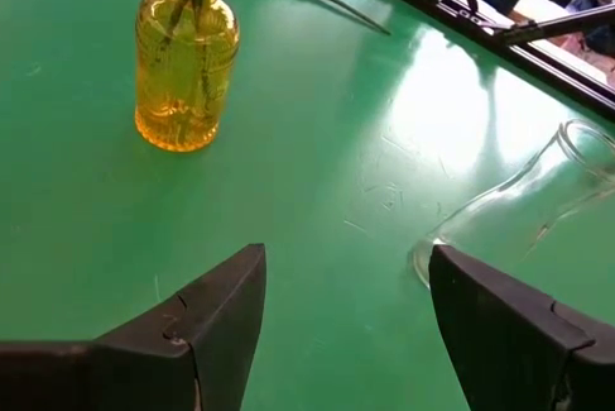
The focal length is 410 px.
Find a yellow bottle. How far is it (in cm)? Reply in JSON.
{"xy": [186, 28], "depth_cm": 25.2}
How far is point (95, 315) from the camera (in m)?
0.24
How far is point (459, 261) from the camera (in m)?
0.09
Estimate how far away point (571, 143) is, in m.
0.22
